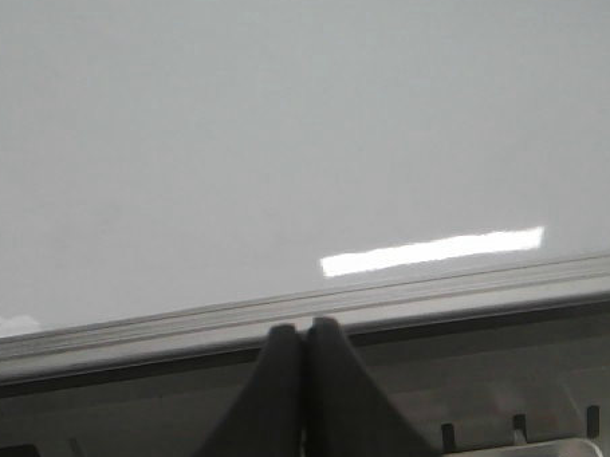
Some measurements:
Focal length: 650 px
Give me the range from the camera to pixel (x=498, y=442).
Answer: Approximately 37.9 centimeters
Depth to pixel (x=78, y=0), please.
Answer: Approximately 32.6 centimeters
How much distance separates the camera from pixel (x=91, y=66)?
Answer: Approximately 32.2 centimeters
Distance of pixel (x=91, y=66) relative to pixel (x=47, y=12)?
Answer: Approximately 3.8 centimeters
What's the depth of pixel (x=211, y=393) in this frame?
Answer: Approximately 33.1 centimeters
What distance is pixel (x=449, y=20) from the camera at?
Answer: Approximately 30.1 centimeters
